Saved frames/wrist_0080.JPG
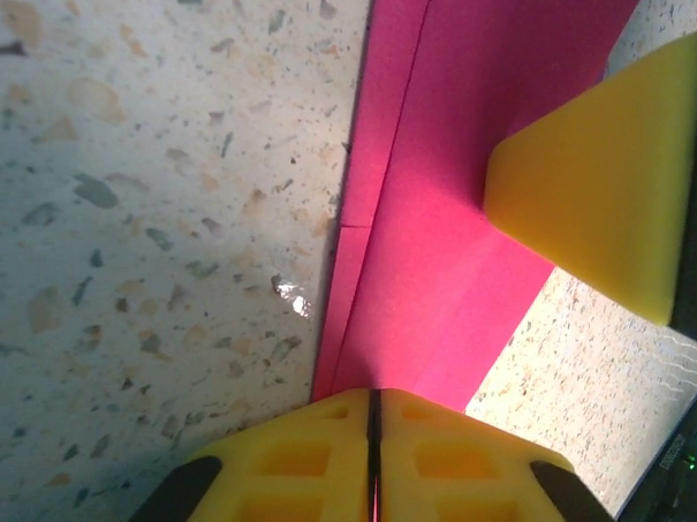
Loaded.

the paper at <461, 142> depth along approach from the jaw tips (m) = 0.023
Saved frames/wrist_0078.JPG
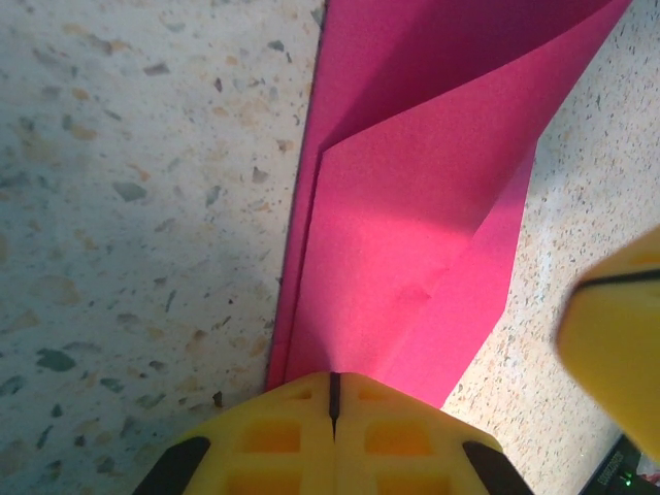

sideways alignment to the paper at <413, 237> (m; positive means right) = 0.019
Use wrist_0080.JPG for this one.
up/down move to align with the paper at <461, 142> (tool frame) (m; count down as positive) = -0.050
